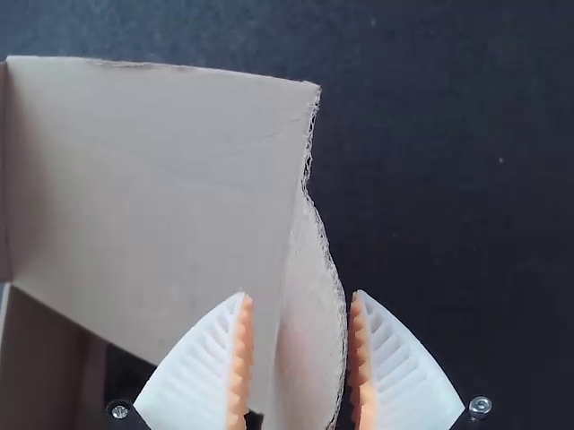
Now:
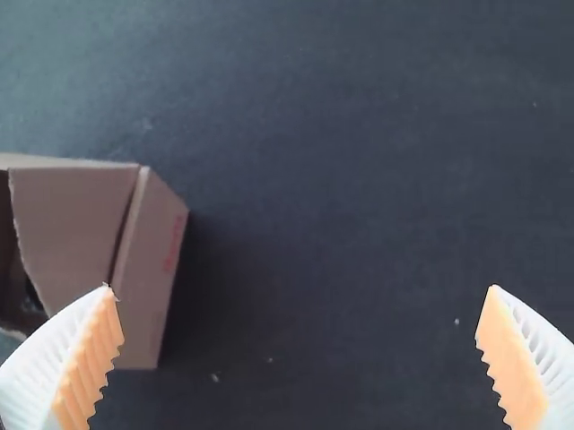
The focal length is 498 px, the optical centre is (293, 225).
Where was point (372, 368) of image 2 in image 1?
out of view
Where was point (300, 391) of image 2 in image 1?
out of view
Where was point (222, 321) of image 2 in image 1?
out of view
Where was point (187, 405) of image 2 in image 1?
out of view
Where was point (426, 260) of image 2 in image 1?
out of view
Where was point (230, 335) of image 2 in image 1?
out of view
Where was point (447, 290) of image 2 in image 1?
out of view
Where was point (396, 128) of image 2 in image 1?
out of view
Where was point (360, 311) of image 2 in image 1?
out of view
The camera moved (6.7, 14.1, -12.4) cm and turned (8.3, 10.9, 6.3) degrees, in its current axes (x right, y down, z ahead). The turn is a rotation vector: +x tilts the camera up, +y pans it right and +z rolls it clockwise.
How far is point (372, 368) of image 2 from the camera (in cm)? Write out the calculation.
Match in image 1: out of view, so can't triangulate
Depth ≈ 32.8 cm
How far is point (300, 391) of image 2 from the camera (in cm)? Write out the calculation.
Match in image 1: out of view, so can't triangulate
Depth ≈ 32.9 cm
